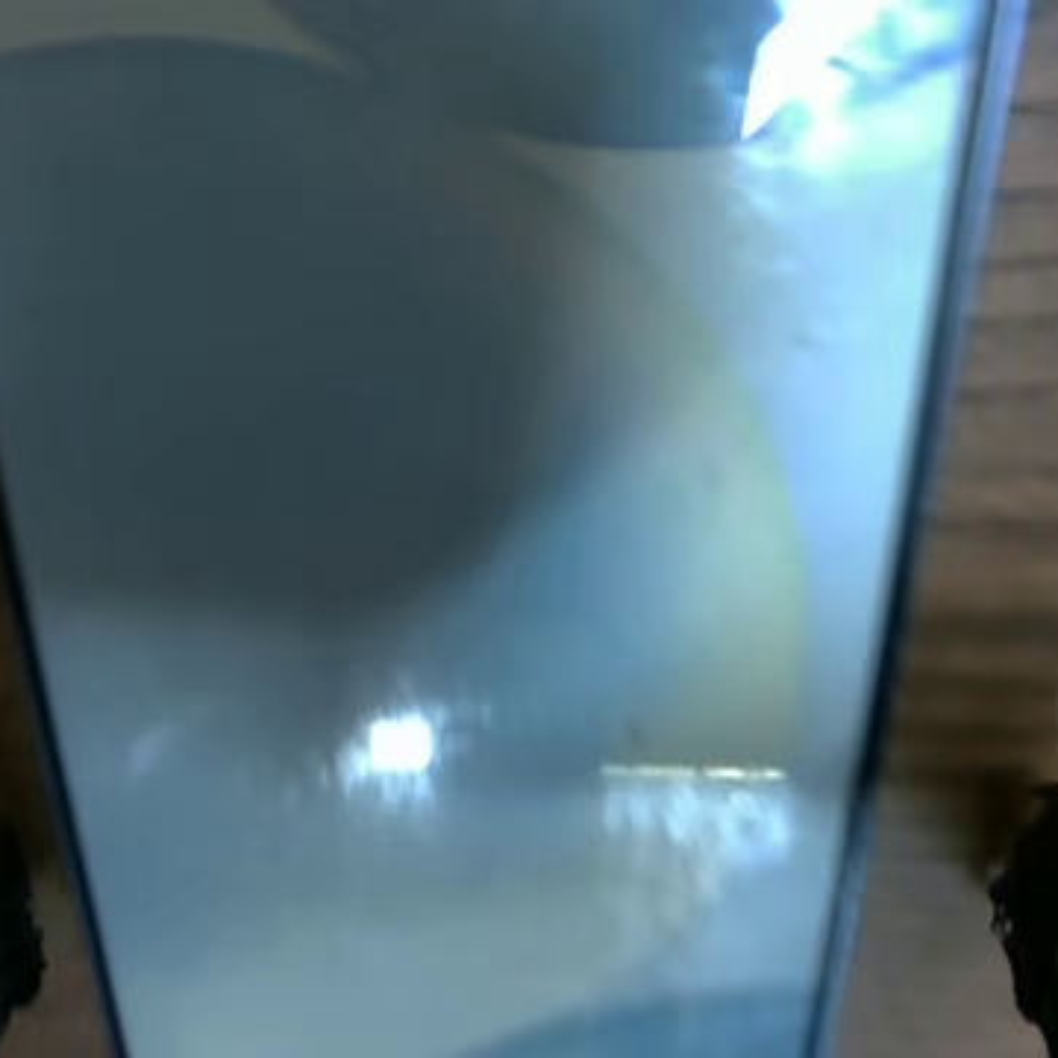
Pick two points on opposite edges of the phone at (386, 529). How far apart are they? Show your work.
Actual size ≈ 8.0 cm
Edges: (1, 529), (912, 529)
Size in pixels = 912 - 1 = 911 px
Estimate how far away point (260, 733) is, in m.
0.09
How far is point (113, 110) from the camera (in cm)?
7.0
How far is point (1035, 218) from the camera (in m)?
0.07
